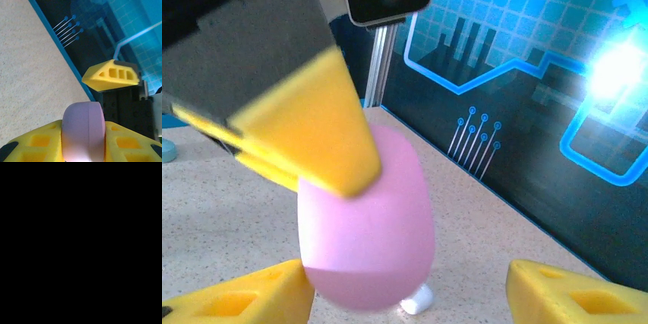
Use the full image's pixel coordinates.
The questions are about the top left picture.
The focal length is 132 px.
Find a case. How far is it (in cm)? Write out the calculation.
Pixel: (83, 132)
Endpoints: (62, 131), (104, 131)
Apparent size = 104 - 62 = 42 px
Physical size ≈ 2.4 cm
Distance = focal length × physical size / apparent size = 132 × 2.4 / 42 = 7.5 cm
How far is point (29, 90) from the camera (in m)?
0.41
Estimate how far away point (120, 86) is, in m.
0.15
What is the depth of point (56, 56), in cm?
61.3
